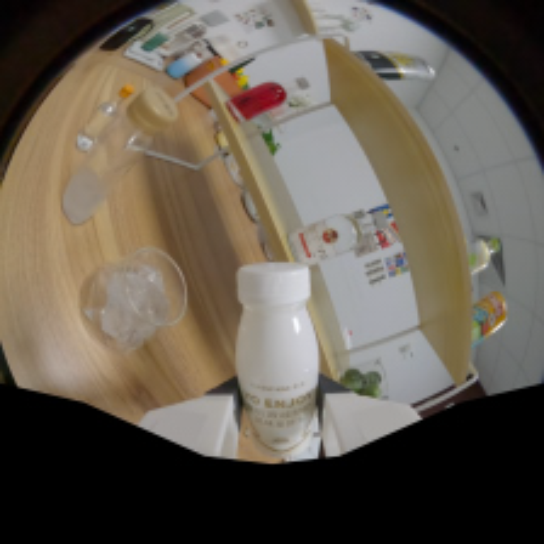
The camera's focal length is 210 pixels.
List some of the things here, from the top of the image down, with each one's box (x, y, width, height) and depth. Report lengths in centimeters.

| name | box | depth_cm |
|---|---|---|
| wooden shelf | [323, 39, 148, 345] | 18.3 |
| red bottle | [226, 83, 61, 38] | 17.3 |
| wooden shelf | [206, 83, 136, 296] | 19.8 |
| glass of ice | [83, 248, 104, 104] | 11.9 |
| green limes | [340, 369, 24, 22] | 20.4 |
| green limes | [364, 372, 17, 12] | 19.5 |
| green limes | [362, 384, 19, 14] | 18.9 |

